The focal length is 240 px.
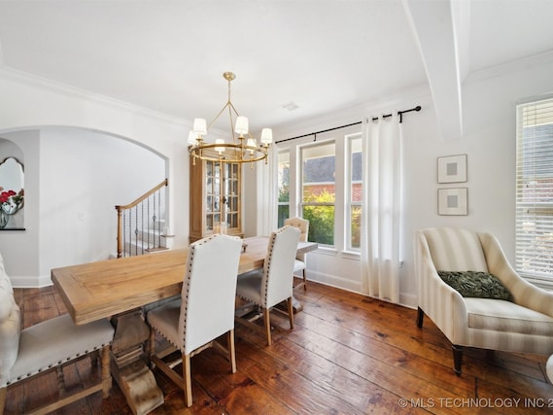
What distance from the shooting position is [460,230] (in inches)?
98.1

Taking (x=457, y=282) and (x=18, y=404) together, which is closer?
(x=18, y=404)

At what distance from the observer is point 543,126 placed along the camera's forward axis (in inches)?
91.0

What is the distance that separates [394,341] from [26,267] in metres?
4.87

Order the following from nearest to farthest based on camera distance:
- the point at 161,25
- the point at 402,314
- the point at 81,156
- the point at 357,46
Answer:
the point at 161,25 → the point at 357,46 → the point at 402,314 → the point at 81,156

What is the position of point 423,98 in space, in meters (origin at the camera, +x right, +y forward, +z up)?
(1.70, 2.84, 1.27)

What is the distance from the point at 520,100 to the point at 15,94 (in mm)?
4983

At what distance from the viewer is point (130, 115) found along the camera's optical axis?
10.2 feet

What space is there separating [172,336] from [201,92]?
2553mm

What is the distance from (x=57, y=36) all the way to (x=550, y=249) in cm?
461

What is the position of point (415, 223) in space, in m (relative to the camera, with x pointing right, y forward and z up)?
(1.68, 2.95, -0.19)

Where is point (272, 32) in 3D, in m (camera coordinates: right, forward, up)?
(-0.04, 1.82, 1.36)

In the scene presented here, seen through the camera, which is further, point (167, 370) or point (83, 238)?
point (83, 238)

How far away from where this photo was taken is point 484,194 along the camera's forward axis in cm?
255

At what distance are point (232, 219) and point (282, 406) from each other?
312cm

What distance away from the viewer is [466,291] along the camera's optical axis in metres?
2.08

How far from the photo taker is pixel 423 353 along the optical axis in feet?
6.62

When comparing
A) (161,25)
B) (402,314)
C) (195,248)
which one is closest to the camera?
(195,248)

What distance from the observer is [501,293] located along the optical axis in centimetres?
205

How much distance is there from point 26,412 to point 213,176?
310 centimetres

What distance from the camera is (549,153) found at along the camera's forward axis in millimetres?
2282

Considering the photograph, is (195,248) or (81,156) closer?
(195,248)

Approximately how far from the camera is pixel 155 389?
145 cm
